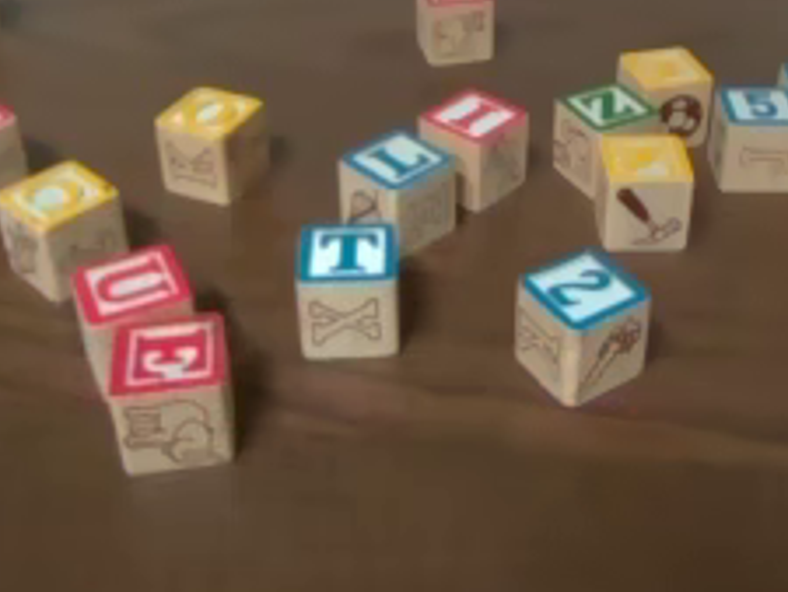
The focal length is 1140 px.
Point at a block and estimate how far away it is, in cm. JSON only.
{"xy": [583, 303], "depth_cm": 33.3}
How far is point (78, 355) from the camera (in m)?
0.35
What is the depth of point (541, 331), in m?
0.34
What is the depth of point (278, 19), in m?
0.56
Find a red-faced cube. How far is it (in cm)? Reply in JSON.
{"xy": [474, 127], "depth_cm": 41.5}
